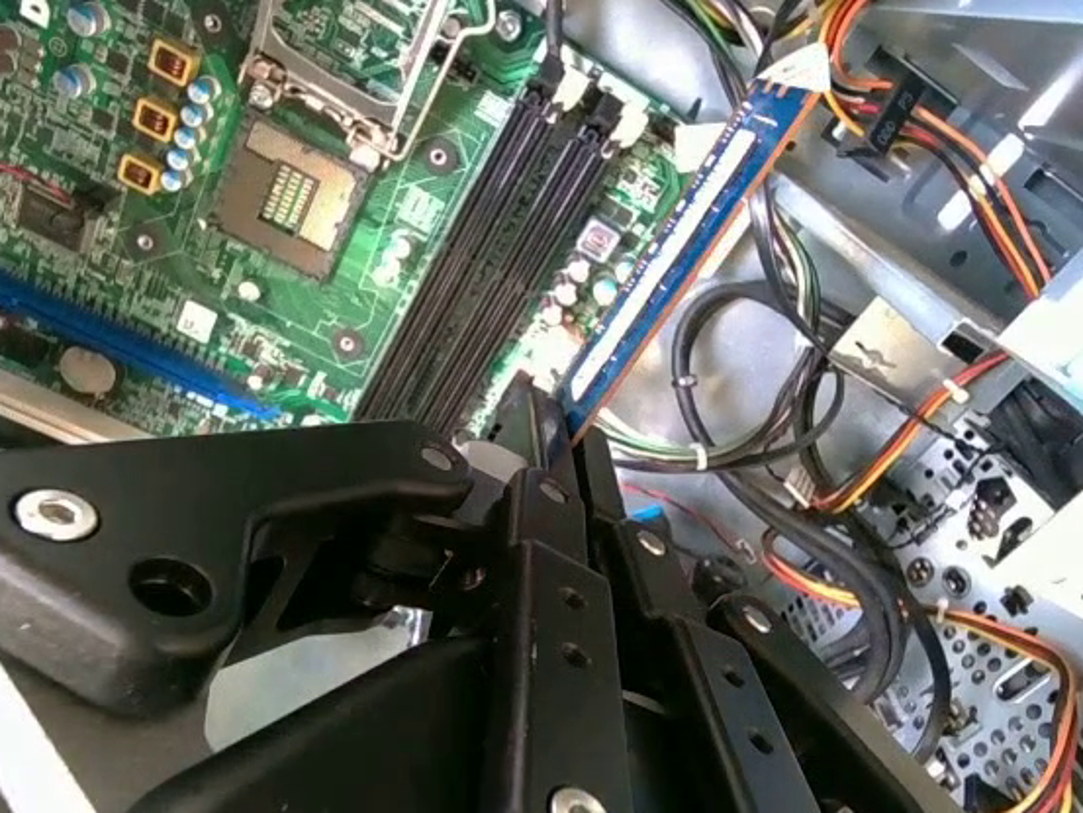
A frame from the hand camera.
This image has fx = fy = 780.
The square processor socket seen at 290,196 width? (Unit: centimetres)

4.3 cm

